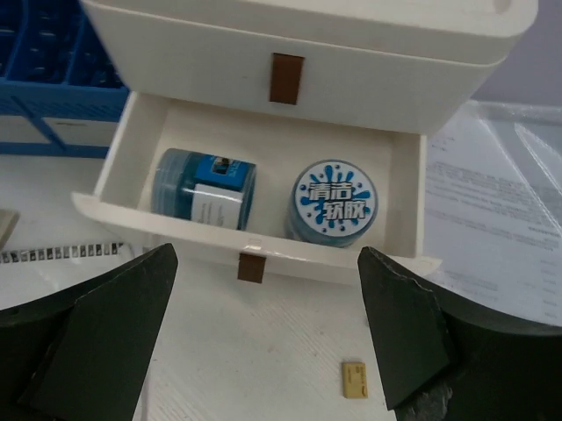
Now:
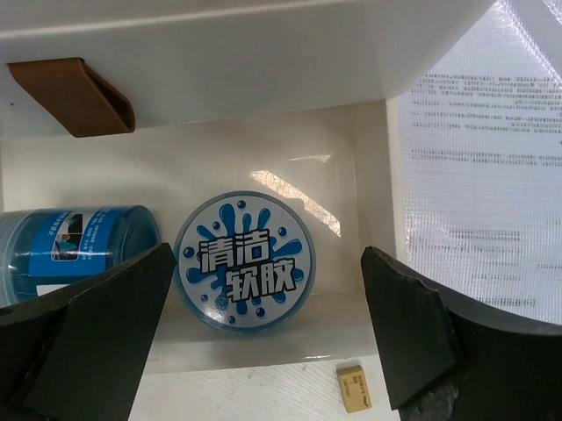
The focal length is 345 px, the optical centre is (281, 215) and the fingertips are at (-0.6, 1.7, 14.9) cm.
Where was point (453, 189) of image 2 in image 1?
[450, 242]
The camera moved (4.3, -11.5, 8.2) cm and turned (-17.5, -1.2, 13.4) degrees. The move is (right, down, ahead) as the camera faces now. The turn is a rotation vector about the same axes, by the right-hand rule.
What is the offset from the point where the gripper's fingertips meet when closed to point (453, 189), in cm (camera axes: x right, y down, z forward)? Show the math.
Match in image 1: (450, 242)
Lens distortion: small
Without the rotation = (450, 242) rotated by (17.5, 1.2, -13.4) degrees = (455, 92)
Shift in y = 92 - 189 = -97 px
Pixels from centre = 92 - 215 = -123 px
Depth = (focal length * move down - pixels from centre * move ahead) / shift = (345 * (-11.5) - (-123) * 8.2) / (-97) = (-3967.5 - (-1008.6)) / (-97) = -2958.9 / (-97) = 30.5 cm
Right of the camera ≈ 15.4 cm
Down from the camera ≈ -2.3 cm
From the fingertips = (right, down, depth) - fingertips = (15.4, -2.3, 30.5) - (-0.6, 1.7, 14.9) = (16.0, -4.0, 15.6) cm
Between the fingers? no
